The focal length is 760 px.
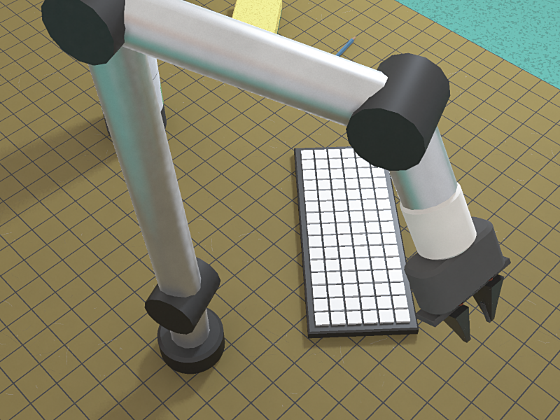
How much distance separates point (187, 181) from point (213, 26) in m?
0.549

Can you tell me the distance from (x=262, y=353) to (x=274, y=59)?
1.492 feet

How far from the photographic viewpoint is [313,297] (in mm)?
917

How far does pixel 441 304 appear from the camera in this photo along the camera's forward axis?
0.581 metres

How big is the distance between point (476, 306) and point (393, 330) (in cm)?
11.3

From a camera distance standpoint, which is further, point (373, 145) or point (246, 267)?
point (246, 267)

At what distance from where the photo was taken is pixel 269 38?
20.62 inches

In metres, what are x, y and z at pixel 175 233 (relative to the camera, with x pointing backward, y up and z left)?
(-0.701, -0.022, 0.097)

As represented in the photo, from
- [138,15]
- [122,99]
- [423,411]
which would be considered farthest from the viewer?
[423,411]

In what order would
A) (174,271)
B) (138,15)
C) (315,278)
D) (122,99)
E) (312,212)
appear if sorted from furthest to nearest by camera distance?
(312,212), (315,278), (174,271), (122,99), (138,15)

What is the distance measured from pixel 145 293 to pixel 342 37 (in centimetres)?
56.9

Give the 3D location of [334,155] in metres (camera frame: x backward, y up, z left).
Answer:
(-1.062, 0.077, -0.077)

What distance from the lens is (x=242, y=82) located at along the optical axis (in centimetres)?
52.9

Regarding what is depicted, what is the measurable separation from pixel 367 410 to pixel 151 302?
0.879 feet

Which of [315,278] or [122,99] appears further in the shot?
[315,278]

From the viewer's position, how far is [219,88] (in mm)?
1176

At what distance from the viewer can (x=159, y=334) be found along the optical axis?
86.1cm

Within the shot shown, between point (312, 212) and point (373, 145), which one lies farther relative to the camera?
point (312, 212)

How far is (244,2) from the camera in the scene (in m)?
1.257

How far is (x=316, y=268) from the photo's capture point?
0.940 m

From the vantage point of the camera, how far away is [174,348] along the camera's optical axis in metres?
0.849

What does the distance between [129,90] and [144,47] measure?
0.051 metres

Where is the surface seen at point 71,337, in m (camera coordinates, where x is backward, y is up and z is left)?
(-0.899, -0.150, 0.246)
